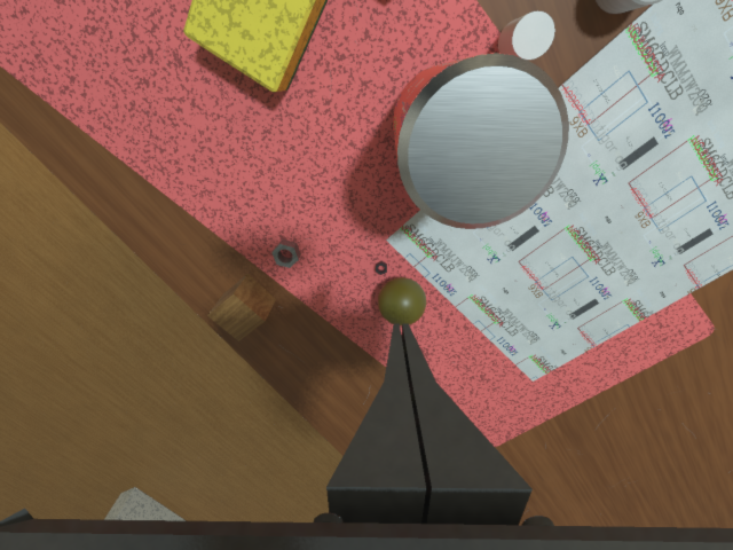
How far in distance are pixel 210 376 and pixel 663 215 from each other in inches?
64.23

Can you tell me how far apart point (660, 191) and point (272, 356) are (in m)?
0.354

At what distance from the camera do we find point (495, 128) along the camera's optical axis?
13.4 cm

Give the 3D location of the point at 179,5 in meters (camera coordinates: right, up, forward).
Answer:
(-0.116, 0.167, 0.222)

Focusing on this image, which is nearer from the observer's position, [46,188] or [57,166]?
[57,166]

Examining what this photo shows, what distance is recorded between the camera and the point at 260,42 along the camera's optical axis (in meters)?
0.201

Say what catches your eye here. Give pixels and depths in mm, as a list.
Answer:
- can [480, 139]: 136 mm
- cap [527, 36]: 196 mm
- ball [402, 301]: 274 mm
- nut [380, 270]: 302 mm

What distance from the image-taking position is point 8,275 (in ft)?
4.411

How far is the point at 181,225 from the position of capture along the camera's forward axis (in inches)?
11.64

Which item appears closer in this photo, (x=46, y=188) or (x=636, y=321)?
(x=636, y=321)

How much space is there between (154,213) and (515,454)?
447 millimetres

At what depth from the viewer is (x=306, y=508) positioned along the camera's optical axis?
200.1 cm

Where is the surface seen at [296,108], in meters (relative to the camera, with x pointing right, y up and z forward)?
(-0.048, 0.114, 0.246)

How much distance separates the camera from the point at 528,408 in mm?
373

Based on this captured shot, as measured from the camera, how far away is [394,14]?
0.218 m

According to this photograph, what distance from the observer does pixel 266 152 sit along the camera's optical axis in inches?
10.31

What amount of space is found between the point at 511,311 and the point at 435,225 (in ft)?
0.354

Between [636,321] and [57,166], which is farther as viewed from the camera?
[636,321]
